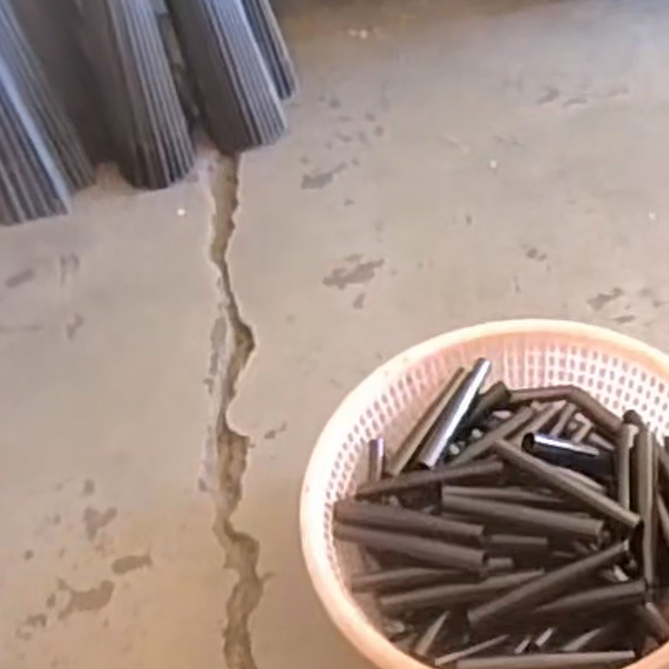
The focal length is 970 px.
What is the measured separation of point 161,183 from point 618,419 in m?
0.749

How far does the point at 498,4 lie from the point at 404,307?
0.684 m

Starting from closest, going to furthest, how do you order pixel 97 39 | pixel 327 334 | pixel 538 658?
pixel 538 658, pixel 327 334, pixel 97 39

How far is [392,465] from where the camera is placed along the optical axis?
963 millimetres

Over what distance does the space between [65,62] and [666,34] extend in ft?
2.886

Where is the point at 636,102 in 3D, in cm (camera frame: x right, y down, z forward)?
(44.2, -34.0, 139.6)

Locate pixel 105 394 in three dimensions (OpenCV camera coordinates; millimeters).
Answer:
(-258, 72, 1175)

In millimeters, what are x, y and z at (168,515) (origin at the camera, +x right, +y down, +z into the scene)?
(-171, 192, 1051)

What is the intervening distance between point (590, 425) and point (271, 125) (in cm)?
71.7

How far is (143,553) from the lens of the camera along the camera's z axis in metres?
1.024

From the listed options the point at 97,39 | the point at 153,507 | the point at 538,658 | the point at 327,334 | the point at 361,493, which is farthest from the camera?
the point at 97,39

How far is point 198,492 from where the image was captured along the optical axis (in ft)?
3.502

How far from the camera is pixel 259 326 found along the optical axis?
3.973 feet

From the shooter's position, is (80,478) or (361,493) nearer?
(361,493)

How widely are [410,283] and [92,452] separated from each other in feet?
1.391

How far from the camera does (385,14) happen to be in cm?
163.4

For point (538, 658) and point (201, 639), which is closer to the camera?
point (538, 658)

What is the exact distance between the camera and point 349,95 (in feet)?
4.931

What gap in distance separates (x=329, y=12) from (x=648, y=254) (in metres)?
0.734

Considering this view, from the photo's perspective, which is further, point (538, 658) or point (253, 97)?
point (253, 97)

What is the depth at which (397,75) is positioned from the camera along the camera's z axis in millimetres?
1526

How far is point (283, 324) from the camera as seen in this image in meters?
1.207

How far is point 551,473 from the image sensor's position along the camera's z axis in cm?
85.9
